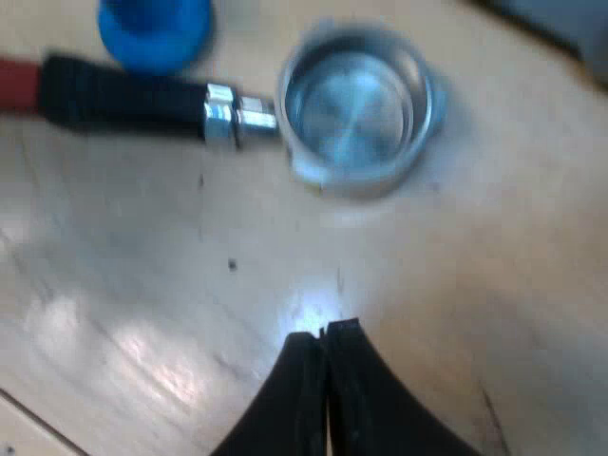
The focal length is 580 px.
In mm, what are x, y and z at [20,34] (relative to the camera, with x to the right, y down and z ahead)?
(-133, -93, 266)

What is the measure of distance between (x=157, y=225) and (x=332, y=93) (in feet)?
0.311

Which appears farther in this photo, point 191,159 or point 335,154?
point 191,159

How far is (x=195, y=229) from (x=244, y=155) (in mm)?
39

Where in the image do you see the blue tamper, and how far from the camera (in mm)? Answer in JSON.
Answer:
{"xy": [152, 29], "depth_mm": 243}

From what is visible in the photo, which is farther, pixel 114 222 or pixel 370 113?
pixel 114 222

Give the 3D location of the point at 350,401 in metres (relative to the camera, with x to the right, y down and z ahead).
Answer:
(0.006, 0.024, 0.085)

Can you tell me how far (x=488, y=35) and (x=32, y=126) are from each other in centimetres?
20.4

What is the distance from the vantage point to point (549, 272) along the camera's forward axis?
0.788 ft

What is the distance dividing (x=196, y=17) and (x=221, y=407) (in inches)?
6.49

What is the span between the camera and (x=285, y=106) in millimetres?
217

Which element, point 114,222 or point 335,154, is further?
point 114,222

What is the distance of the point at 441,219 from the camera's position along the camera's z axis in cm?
24.5

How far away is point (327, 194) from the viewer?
0.819 ft

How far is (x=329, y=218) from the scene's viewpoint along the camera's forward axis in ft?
0.816

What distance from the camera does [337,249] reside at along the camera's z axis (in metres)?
0.247

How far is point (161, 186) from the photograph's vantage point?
256mm

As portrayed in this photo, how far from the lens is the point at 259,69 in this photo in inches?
10.09
